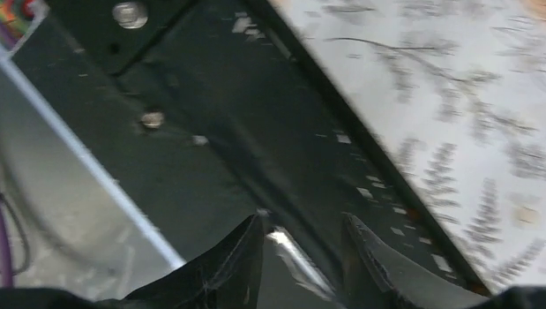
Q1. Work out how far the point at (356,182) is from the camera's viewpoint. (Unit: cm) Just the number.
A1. 20.4

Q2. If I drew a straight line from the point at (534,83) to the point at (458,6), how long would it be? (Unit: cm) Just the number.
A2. 5.4

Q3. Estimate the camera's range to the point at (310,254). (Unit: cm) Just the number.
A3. 21.4

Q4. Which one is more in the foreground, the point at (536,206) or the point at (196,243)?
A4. point at (536,206)

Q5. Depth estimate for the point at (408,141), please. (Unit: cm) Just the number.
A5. 19.6

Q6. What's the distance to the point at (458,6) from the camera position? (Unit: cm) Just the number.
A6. 18.3

